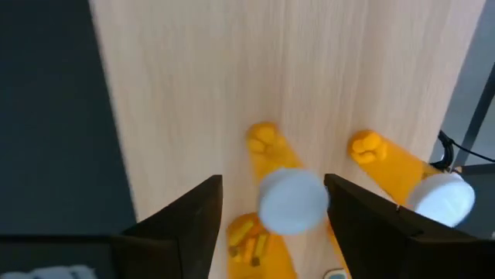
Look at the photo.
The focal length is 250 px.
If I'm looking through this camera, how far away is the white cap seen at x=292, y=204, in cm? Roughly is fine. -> 9
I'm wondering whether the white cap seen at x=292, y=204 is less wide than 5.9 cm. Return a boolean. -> True
